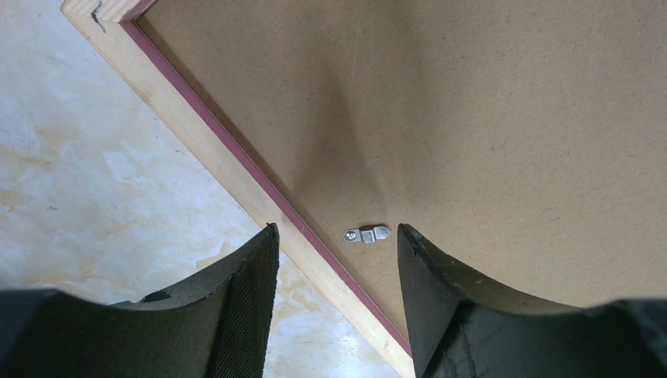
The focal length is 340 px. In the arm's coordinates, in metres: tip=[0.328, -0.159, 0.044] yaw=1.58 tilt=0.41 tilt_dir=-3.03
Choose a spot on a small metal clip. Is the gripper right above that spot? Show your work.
Small metal clip: at (366, 234)
Spot straight below the gripper: (341, 210)
Error right in the image ≈ 0.013 m
Error up in the image ≈ -0.013 m
Image right, in the arm's axes = (cos(yaw), sin(yaw)) = (cos(1.58), sin(1.58)) = (-0.009, 1.000)
Image up, in the arm's axes = (-sin(yaw), cos(yaw)) = (-1.000, -0.009)
Move = error right * image right + error up * image up = 0.013 * (-0.009, 1.000) + (-0.013) * (-1.000, -0.009) = (0.013, 0.013) m
Goal = tip + move = (0.328, -0.159) + (0.013, 0.013) = (0.341, -0.146) m
Distance to move = sqrt(0.013^2 + 0.013^2) = 0.018 m
Lined up (within 0.02 m)? 0.018 < 0.02, so yes
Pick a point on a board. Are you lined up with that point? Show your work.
Board: at (488, 118)
Spot straight below the gripper: (341, 210)
Error right in the image ≈ 0.061 m
Error up in the image ≈ 0.046 m
Image right, in the arm's axes = (cos(yaw), sin(yaw)) = (cos(1.58), sin(1.58)) = (-0.009, 1.000)
Image up, in the arm's axes = (-sin(yaw), cos(yaw)) = (-1.000, -0.009)
Move = error right * image right + error up * image up = 0.061 * (-0.009, 1.000) + 0.046 * (-1.000, -0.009) = (-0.047, 0.061) m
Goal = tip + move = (0.328, -0.159) + (-0.047, 0.061) = (0.281, -0.098) m
Distance to move = sqrt((-0.047)^2 + 0.061^2) = 0.077 m
Lined up (within 0.02 m)? 0.077 >= 0.02, so no
